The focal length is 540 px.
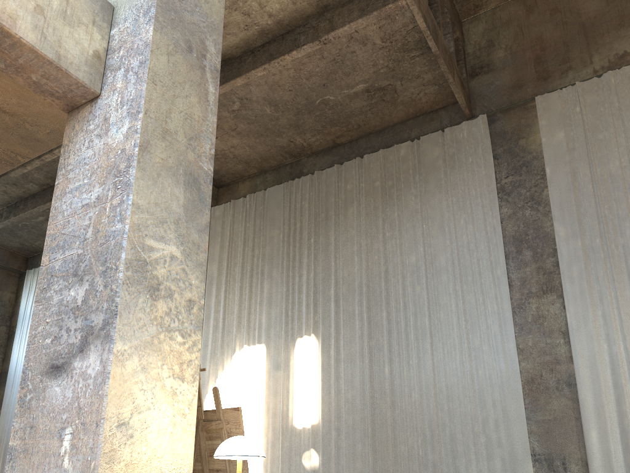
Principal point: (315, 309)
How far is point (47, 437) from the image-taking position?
264cm

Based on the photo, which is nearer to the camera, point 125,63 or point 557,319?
point 125,63

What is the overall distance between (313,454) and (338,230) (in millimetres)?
5130

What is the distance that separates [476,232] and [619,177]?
2640 millimetres

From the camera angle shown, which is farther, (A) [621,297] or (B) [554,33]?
(B) [554,33]

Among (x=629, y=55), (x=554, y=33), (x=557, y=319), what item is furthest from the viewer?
(x=554, y=33)

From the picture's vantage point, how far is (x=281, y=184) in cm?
1408

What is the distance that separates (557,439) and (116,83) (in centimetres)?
877

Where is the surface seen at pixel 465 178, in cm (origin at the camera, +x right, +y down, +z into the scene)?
(315, -275, 1134)

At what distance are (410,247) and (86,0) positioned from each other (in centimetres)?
894

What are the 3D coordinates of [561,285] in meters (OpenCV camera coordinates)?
(4.51, -0.44, 9.90)

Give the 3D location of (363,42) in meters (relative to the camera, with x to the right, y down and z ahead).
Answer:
(0.95, -5.21, 10.55)

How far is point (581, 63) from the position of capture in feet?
35.7

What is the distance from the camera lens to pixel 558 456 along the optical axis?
9151 millimetres

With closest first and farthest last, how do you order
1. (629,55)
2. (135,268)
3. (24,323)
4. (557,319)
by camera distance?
1. (135,268)
2. (557,319)
3. (629,55)
4. (24,323)

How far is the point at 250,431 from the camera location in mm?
12416

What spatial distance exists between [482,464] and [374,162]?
710cm

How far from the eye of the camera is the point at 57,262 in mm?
3034

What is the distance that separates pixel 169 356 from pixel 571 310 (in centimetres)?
849

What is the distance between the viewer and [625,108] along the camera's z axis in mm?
9996

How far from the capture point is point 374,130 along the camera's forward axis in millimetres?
13111

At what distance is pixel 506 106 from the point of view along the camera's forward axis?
11.5 metres

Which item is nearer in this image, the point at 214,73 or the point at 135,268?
the point at 135,268
